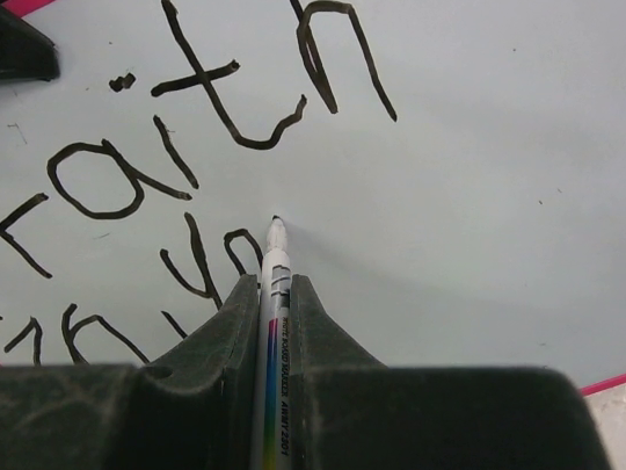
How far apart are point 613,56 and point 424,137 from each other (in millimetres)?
76

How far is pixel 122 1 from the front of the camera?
0.149m

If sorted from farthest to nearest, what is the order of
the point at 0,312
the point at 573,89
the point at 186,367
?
the point at 0,312, the point at 573,89, the point at 186,367

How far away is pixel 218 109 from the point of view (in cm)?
16.8

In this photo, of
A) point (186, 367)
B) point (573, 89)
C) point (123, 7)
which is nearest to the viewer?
point (186, 367)

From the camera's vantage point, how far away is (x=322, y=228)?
195 millimetres

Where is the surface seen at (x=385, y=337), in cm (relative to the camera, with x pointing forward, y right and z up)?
(22.4, 3.5, -5.0)

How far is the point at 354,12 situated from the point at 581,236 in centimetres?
14.3

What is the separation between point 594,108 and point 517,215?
0.051 meters

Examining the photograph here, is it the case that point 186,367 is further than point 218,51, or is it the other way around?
point 218,51

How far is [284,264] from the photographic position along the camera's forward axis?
15.9cm

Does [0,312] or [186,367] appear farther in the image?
[0,312]

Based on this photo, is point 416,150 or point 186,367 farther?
point 416,150

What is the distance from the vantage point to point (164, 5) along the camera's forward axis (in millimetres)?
151

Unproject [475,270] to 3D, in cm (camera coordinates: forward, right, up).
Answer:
(21.2, 7.5, -1.6)

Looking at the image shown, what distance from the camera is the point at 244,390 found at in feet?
0.302

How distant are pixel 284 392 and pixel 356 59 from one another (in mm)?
120

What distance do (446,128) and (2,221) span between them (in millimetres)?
183

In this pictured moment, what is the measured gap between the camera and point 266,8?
0.155 m

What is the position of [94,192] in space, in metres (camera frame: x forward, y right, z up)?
(0.178, -0.087, 0.017)

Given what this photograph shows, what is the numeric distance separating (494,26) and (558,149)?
0.193 feet

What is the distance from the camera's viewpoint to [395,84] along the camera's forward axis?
0.171 m

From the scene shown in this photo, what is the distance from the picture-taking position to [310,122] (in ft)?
0.571
